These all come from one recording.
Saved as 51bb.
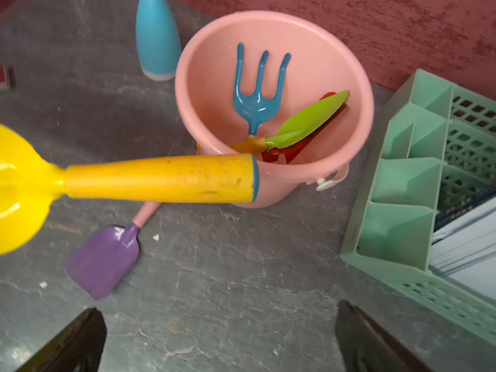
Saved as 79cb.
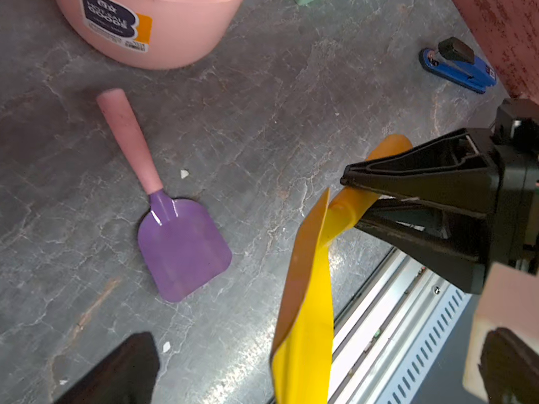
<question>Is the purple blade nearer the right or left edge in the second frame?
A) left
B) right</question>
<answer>A</answer>
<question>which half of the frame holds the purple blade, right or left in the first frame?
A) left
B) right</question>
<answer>A</answer>
